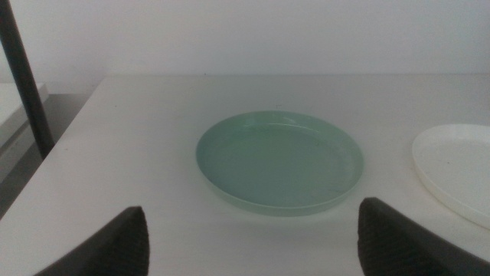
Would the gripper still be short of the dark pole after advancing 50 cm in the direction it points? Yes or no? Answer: No
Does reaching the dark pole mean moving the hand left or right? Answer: left
